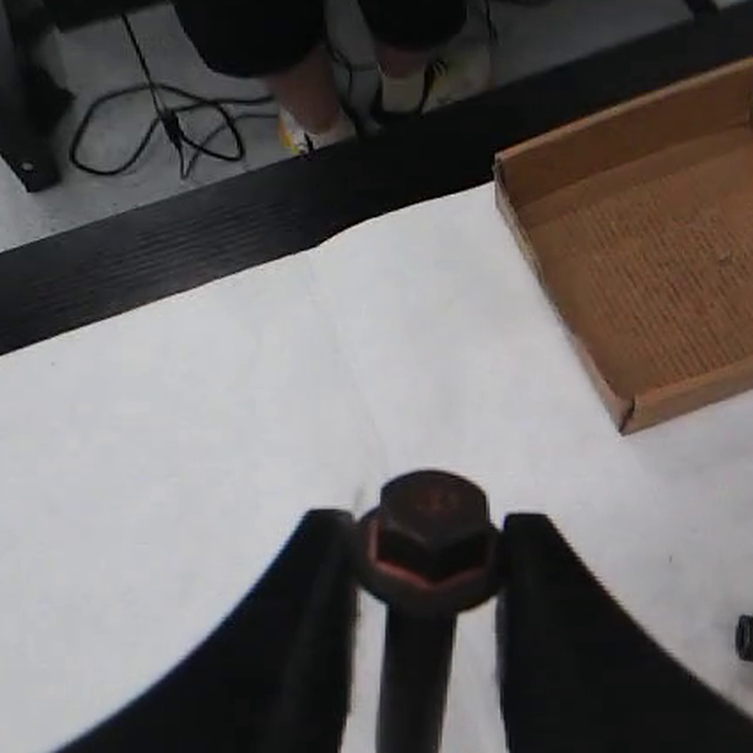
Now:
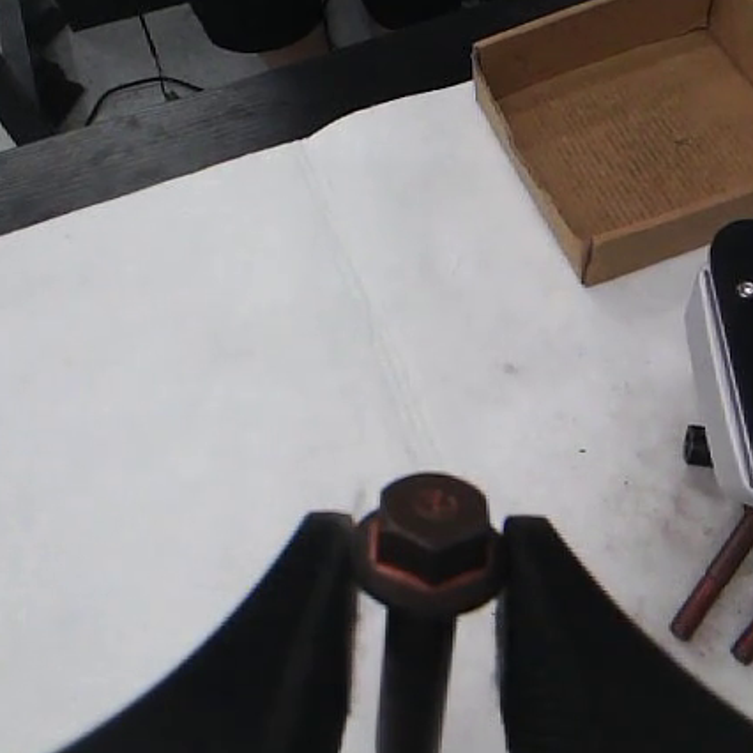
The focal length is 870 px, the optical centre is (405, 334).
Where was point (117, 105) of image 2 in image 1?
[109, 113]
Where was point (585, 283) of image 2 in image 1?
[623, 432]
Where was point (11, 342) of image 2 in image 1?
out of view
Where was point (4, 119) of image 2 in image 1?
out of view
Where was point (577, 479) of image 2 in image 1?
hidden
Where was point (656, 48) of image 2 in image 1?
[694, 146]
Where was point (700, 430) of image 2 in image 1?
out of view
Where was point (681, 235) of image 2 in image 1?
[730, 387]
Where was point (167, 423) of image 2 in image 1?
[163, 597]
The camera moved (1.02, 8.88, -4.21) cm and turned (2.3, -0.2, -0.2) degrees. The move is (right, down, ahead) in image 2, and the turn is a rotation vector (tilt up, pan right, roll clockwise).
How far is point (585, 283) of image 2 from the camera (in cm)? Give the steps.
In image 1: (623, 432)
Lens distortion: small
Corrected for the turn = (623, 432) rotated by (-2.3, 0.2, 0.2) degrees = (627, 468)
Shift in y = 468 - 283 = 185 px
Pixels from centre = 468 - 334 = 134 px
Depth = (focal length * move down - pixels from centre * move ahead) / shift = (870 * 8.88 - 134 * (-4.21)) / 185 = (7725.6 - (-564.14)) / 185 = 8289.74 / 185 = 44.8 cm
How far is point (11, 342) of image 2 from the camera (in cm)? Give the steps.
In image 1: out of view, so can't triangulate
Depth by eye ≈ 46.0 cm
